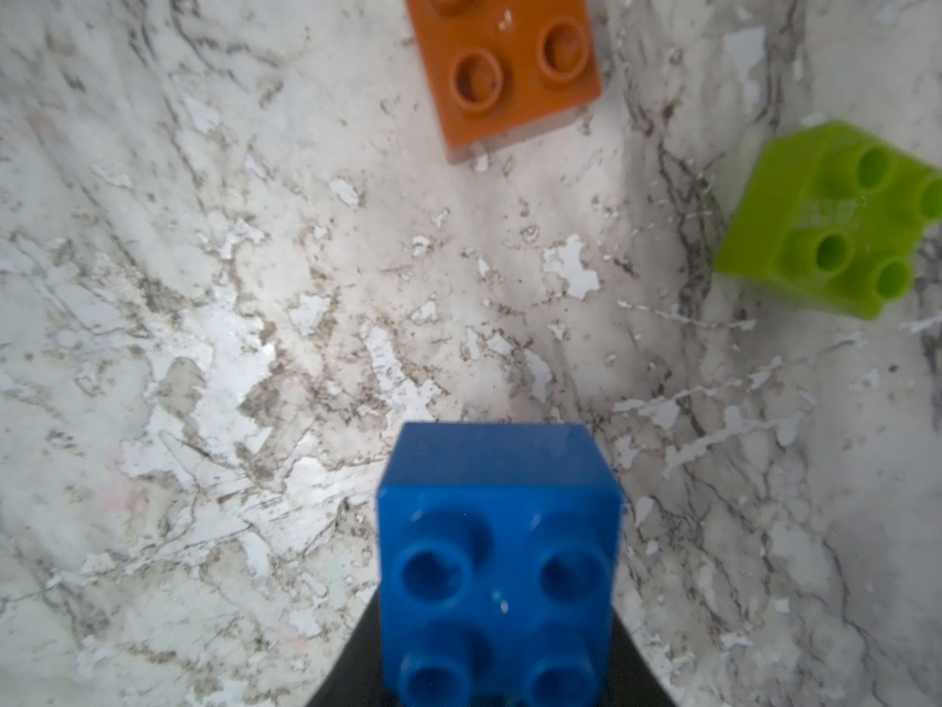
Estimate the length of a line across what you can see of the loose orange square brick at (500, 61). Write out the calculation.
Actual size ≈ 3.0 cm
Endpoints: (428, 81), (591, 36)
Size in pixels = √((591 − 428)² + (81 − 36)²) = 169 px
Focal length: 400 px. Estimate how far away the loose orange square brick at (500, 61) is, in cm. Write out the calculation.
Depth = focal length × actual size / size in pixels = 400 × 3.0 / 169 = 7.1 cm
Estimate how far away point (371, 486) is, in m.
0.114
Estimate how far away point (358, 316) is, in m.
0.102
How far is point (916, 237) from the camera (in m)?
0.088
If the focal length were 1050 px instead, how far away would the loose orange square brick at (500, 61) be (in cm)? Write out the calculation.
Depth = focal length × actual size / size in pixels = 1050 × 3.0 / 169 = 18.6 cm
